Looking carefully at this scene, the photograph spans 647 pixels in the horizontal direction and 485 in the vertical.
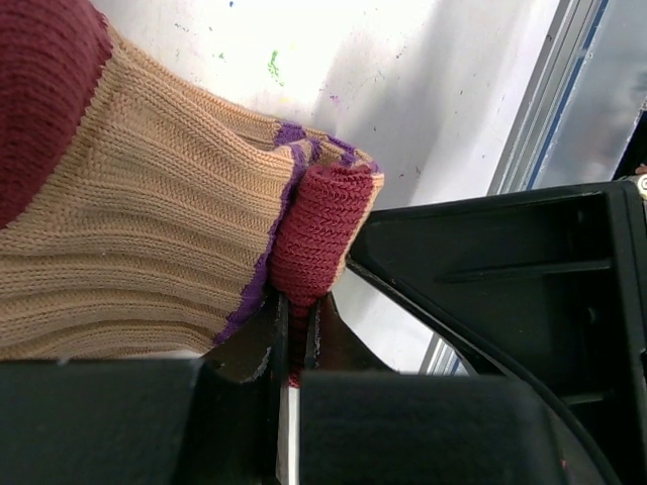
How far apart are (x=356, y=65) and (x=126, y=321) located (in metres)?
0.117

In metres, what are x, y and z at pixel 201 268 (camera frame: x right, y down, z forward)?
(-0.036, 0.007, 0.119)

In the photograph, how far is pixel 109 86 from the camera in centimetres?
8.3

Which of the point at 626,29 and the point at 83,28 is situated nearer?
the point at 83,28

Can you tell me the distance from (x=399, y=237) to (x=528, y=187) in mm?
269

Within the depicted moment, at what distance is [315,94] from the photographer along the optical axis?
0.137m

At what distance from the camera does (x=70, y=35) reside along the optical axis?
7.5 centimetres

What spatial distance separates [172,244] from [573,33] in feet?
1.058

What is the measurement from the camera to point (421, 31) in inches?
6.48

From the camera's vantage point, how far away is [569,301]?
12.7cm

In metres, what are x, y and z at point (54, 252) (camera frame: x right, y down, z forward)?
(-0.063, 0.002, 0.091)

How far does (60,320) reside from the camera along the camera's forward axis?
0.101 m

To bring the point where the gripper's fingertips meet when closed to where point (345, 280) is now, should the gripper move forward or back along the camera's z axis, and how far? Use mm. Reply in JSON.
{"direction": "forward", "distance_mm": 48}

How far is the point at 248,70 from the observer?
0.377 ft

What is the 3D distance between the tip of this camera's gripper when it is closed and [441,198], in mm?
128

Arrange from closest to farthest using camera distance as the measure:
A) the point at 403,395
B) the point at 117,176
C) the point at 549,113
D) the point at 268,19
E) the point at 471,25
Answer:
the point at 403,395, the point at 117,176, the point at 268,19, the point at 471,25, the point at 549,113

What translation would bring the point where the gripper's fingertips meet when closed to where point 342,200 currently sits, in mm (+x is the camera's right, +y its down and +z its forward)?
(12, -31, -30)

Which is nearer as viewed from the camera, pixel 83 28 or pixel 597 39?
pixel 83 28

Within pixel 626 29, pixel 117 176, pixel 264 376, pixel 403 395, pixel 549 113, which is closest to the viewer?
pixel 403 395

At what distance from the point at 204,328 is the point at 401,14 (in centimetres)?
13.8

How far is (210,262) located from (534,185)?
32.7 cm

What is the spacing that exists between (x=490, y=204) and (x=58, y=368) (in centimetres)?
12.1

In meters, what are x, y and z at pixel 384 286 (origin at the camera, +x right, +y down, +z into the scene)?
(0.021, 0.014, 0.133)

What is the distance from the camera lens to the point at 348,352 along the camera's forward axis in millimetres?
83

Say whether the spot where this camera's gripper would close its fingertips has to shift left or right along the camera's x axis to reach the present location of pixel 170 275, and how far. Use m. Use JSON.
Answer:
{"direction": "left", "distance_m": 0.039}

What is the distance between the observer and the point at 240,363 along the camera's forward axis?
7.6cm

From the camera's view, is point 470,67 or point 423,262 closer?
point 423,262
